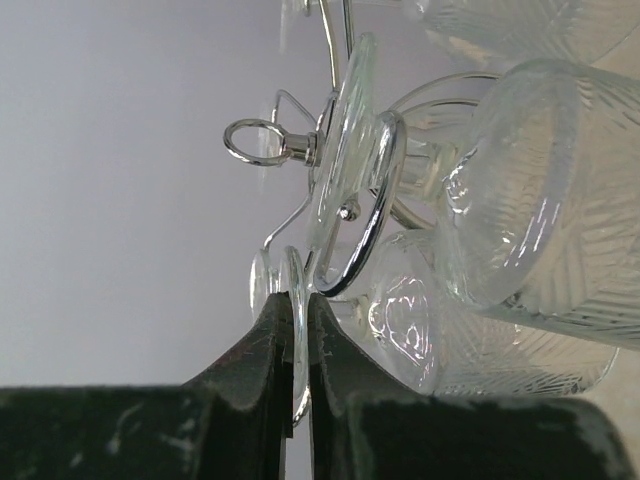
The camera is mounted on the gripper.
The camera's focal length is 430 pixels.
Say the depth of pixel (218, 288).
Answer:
Around 58.9 cm.
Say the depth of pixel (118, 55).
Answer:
Around 58.7 cm.
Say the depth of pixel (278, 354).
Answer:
Around 9.3 cm.
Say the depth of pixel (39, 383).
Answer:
Around 53.1 cm.
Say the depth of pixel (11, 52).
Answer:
Around 56.1 cm.
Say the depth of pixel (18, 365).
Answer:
Around 53.0 cm.
